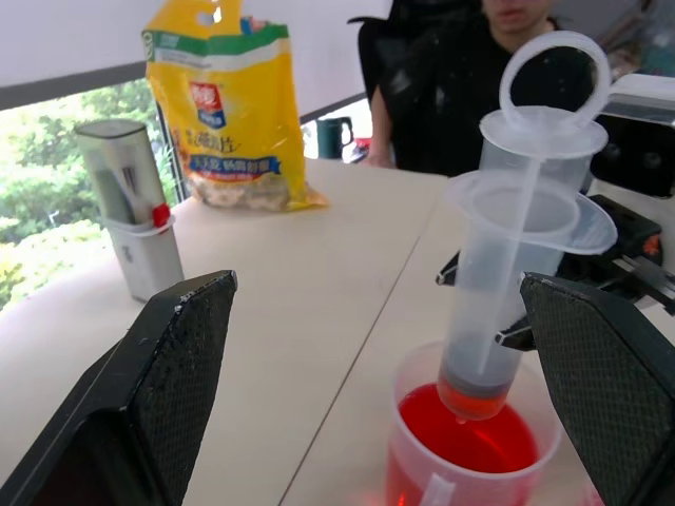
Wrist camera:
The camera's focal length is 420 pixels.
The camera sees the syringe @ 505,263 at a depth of 5.9 in.
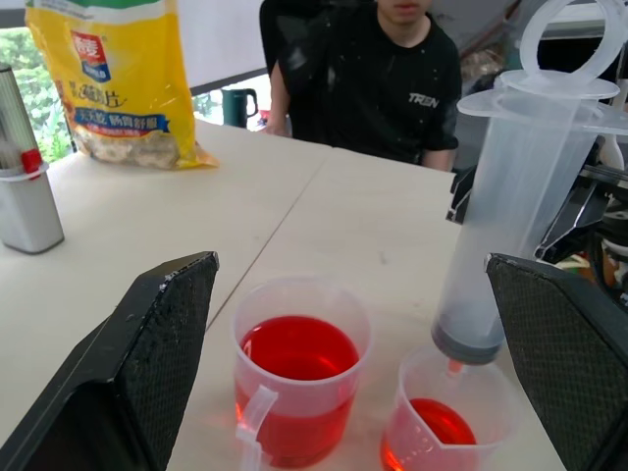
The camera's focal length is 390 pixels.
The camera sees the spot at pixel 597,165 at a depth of 6.5 in.
